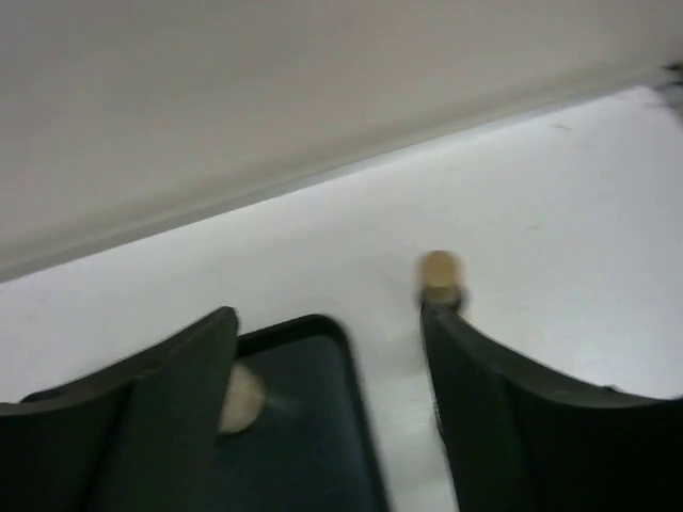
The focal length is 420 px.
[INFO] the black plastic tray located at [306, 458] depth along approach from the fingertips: 0.03 meters.
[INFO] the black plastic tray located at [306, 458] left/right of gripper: Left.
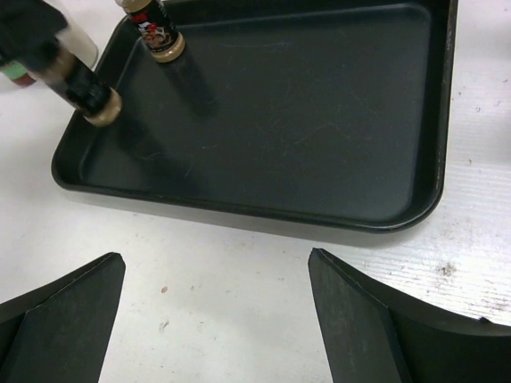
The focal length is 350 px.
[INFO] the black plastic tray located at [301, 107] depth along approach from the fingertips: 0.18 meters.
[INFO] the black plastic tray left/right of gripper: Right.
